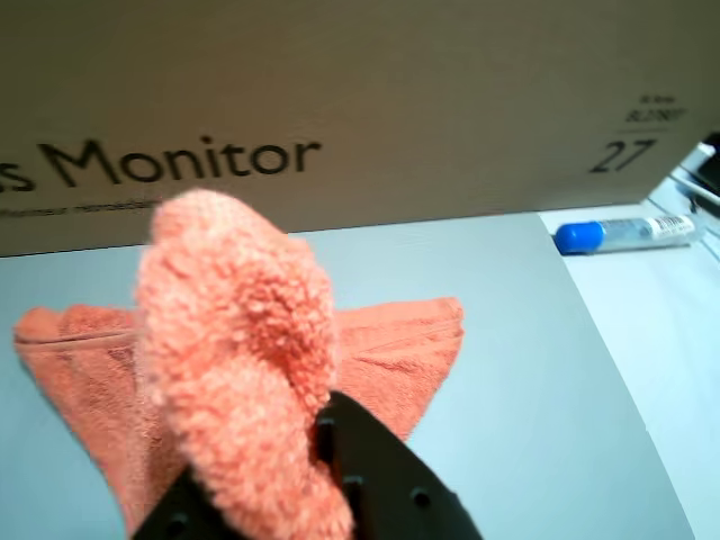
### Does the point at <570, 216> sit beyond the 60 centimeters mark from the camera?
No

### Checking: how far is the point at <341, 38> from the point at <564, 196>, in cm? Digits only.
25

### what's the real distance the point at <570, 216> to the point at <275, 164>
[cm] Digits only.
28

### What's the z-distance of the point at <564, 196> from the camera, in cm? Digits only.
35

### How far does the camera sit from the point at <341, 38>, in cm? Digits only.
21

### Any idea how far the point at <577, 352> is from the point at <104, 475>, in cm? Digits only.
34

### When you look at this picture and think about how far things are from the camera, which would you say is nearer, the point at <577, 352> or the point at <104, 475>?
point at <104, 475>

